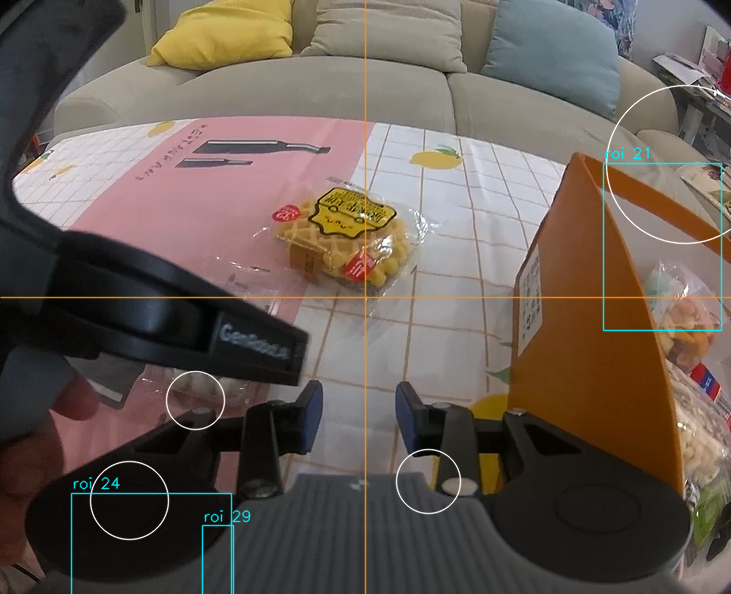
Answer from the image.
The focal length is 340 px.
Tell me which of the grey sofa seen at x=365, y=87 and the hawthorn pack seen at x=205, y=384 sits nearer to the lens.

hawthorn pack

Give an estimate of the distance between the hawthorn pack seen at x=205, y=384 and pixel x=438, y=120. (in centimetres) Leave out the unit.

53.3

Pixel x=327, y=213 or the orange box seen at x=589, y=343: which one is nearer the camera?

orange box seen at x=589, y=343

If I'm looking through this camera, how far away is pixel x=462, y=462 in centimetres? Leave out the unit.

6.6

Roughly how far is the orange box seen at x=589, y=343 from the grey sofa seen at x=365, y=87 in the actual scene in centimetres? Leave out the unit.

63.4

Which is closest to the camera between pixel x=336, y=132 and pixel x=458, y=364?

pixel x=458, y=364

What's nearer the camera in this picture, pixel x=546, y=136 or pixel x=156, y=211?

pixel x=156, y=211

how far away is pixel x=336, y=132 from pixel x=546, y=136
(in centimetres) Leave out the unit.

38.3

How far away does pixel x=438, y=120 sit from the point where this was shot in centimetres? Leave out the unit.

50.4

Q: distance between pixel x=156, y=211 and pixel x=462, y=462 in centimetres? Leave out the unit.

33.6

